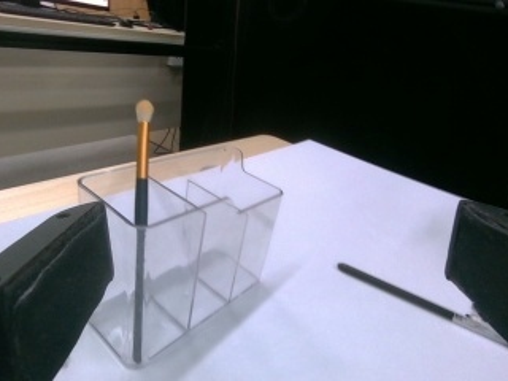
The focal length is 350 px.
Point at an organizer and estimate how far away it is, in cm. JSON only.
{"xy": [200, 242], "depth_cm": 19.5}
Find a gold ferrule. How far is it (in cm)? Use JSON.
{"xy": [142, 134], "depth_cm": 21.2}
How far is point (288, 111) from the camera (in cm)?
144.6
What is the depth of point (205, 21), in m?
1.381
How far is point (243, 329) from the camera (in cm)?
24.2
